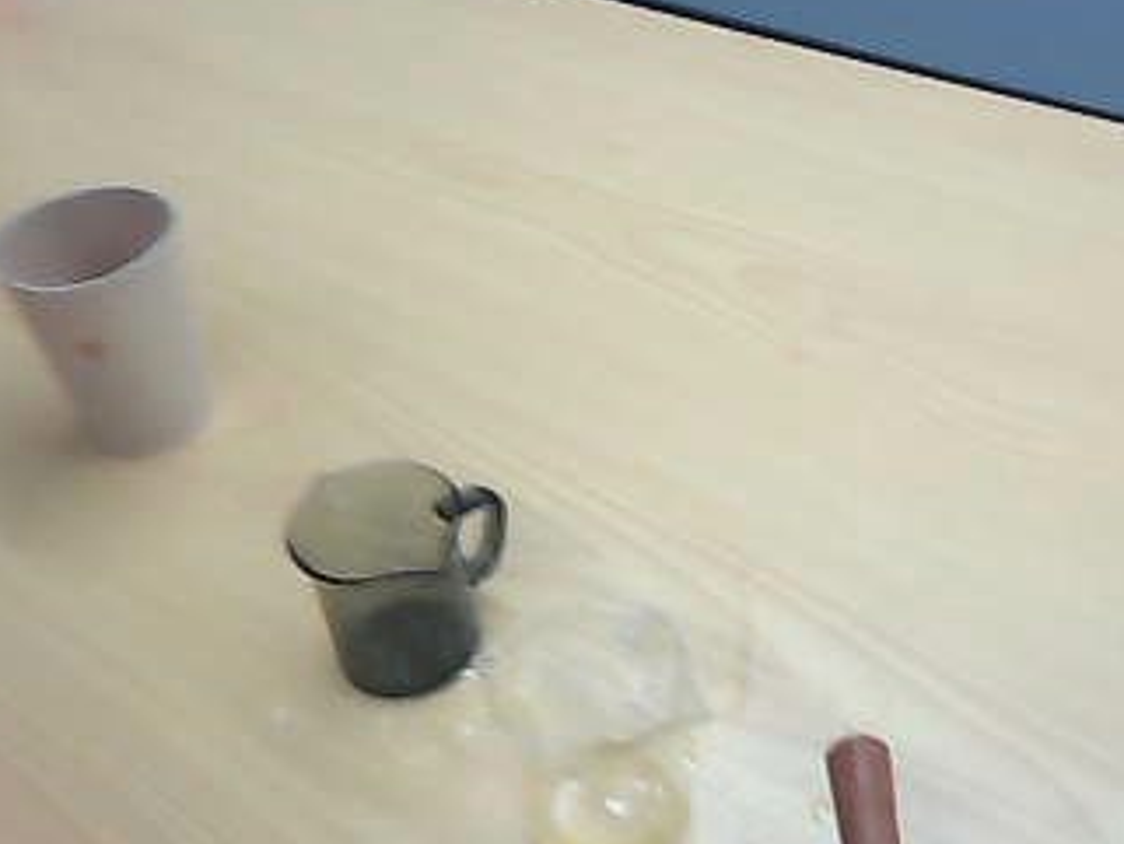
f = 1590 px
Q1. One statement says the off-white paper cup is right of the image centre; another says it is left. Which should be rejected, the first or the second? Return JSON.
A1. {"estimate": "the first"}

Q2. To slide the off-white paper cup to the horizontal centre of the photo, which way should it move, right or left? Return JSON.
A2. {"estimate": "right"}

